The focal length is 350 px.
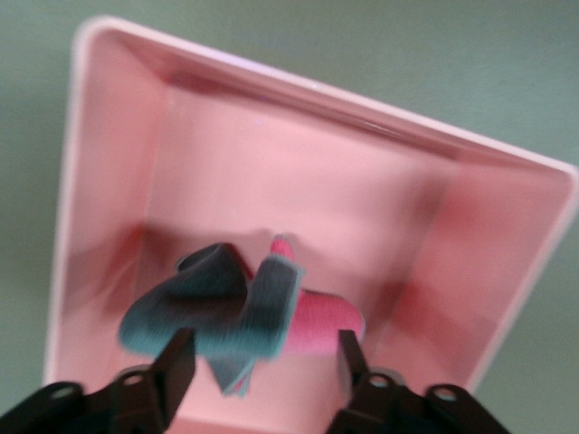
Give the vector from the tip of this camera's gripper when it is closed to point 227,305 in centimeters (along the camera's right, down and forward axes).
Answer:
(-2.8, -0.7, 4.9)

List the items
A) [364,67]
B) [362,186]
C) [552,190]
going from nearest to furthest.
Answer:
[552,190]
[364,67]
[362,186]

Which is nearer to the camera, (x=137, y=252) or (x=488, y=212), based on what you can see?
(x=488, y=212)

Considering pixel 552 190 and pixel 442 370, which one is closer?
pixel 552 190

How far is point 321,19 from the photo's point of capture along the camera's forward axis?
231 mm

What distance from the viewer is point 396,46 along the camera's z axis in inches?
9.43

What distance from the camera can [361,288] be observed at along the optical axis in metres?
0.300

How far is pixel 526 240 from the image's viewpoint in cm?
19.7

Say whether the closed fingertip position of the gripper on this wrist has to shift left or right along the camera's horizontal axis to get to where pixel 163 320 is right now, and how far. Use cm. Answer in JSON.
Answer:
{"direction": "left", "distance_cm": 6.6}

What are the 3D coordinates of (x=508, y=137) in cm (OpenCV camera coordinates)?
(16.6, -6.2, 26.6)

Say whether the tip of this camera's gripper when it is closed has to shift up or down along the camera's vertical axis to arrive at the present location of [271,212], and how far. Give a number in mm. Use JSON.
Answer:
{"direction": "up", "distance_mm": 64}

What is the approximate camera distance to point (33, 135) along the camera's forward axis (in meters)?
0.242

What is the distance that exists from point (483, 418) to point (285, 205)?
197 mm

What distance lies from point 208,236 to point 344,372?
171mm

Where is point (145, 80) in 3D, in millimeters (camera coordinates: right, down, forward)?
(-84, -80, 200)

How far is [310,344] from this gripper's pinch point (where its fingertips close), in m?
0.083

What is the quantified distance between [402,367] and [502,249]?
12.8 cm

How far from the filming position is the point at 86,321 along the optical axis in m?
0.212

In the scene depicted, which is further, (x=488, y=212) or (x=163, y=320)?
(x=488, y=212)

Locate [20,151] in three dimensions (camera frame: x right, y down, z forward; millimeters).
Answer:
(-192, -47, 245)

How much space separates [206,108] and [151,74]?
0.046m

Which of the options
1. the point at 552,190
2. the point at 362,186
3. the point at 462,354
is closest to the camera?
the point at 552,190

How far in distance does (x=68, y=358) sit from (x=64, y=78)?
0.180 metres

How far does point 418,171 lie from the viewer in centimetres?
27.1

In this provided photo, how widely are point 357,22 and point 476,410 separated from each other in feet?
0.754

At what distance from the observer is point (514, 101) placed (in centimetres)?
25.7

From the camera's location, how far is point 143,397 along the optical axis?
0.104 metres
